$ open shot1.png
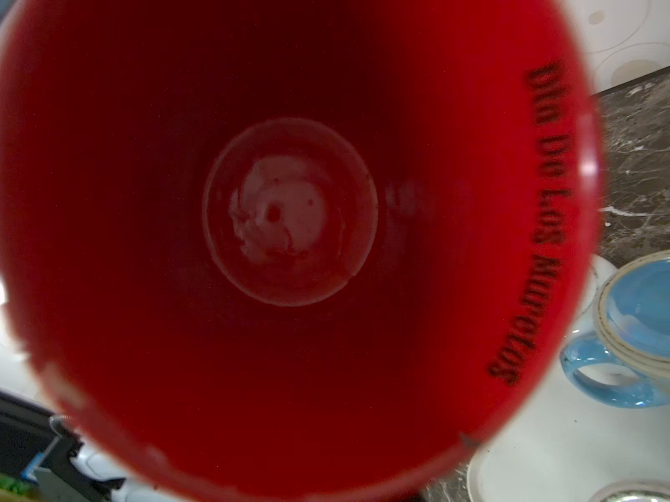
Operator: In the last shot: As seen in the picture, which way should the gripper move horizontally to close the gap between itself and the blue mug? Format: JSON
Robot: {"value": "right"}
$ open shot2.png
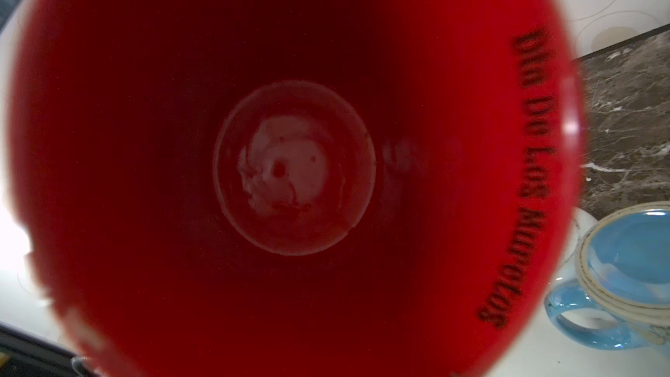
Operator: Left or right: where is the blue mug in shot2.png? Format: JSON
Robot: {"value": "right"}
